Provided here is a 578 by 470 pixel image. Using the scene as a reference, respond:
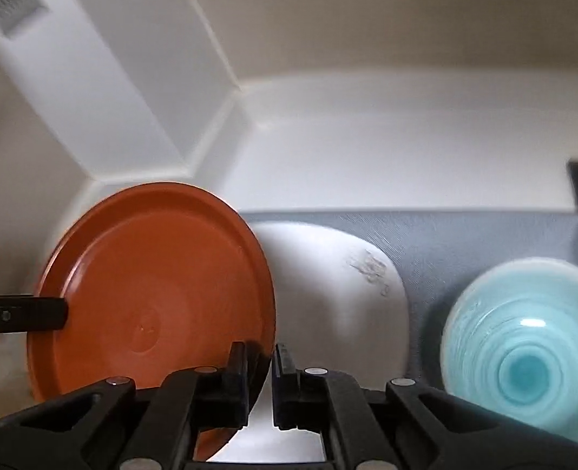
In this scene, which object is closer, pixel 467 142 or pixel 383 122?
pixel 467 142

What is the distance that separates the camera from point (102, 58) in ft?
0.984

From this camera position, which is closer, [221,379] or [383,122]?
[221,379]

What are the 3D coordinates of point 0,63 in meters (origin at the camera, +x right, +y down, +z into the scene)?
(-0.296, -0.186, 0.312)

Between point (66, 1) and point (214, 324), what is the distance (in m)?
0.289

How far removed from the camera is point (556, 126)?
0.337 metres

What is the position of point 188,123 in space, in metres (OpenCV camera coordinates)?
(-0.102, -0.115, 0.392)

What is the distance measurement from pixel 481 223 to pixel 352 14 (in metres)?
0.236

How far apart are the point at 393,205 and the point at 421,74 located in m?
0.154

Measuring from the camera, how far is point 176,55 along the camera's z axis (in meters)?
0.368

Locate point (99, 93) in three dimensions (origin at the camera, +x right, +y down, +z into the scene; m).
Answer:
(-0.177, -0.137, 0.334)

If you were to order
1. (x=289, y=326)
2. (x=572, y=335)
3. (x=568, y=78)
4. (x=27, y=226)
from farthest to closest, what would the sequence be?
(x=27, y=226), (x=568, y=78), (x=289, y=326), (x=572, y=335)

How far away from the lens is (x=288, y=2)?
363mm

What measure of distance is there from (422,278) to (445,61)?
0.234 meters

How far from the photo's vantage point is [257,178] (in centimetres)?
42.6

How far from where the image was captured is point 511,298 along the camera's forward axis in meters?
0.222

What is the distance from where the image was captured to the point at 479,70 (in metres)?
0.353

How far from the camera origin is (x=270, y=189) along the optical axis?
0.409m

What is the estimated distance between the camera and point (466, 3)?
309mm

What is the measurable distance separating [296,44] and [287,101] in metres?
0.074

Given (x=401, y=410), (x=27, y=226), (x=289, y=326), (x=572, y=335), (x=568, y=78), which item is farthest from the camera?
(x=27, y=226)

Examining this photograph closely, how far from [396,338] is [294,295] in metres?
0.089

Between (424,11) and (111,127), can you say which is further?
(111,127)
